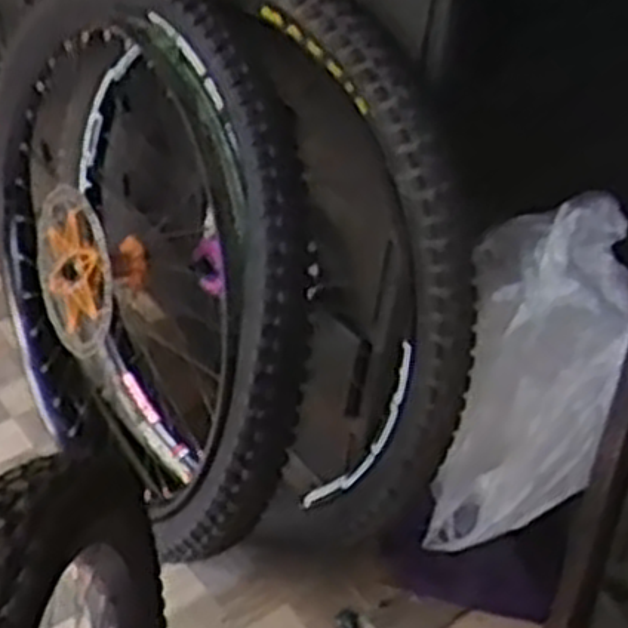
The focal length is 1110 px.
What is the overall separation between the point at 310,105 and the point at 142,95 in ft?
0.949

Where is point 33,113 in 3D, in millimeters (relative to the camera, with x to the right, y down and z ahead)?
(-374, -267, 1456)

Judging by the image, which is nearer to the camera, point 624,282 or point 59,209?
point 624,282

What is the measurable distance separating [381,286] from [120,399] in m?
0.480

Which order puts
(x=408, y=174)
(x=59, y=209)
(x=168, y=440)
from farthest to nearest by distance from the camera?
(x=168, y=440) → (x=59, y=209) → (x=408, y=174)

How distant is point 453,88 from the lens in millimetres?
1367

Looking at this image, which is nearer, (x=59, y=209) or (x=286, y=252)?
(x=286, y=252)

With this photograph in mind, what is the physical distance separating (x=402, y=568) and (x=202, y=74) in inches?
26.21

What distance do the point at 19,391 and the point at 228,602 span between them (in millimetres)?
465

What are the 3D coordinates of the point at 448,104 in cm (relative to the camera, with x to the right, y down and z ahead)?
(17.0, -26.6, 141.0)

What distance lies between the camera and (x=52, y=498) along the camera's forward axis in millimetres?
667

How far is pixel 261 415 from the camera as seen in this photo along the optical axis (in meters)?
1.074

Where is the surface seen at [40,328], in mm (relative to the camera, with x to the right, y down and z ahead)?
(-377, 20, 1527)

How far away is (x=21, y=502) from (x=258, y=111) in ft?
1.765

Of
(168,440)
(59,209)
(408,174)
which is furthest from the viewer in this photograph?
(168,440)

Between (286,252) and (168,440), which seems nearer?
(286,252)

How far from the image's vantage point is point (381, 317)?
4.042 feet

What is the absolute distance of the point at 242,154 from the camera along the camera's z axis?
1.076m

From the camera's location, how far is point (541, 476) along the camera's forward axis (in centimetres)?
114.3

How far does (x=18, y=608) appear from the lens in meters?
0.562

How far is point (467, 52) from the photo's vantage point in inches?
50.29

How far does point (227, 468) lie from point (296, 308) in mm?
178

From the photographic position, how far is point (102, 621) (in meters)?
0.928
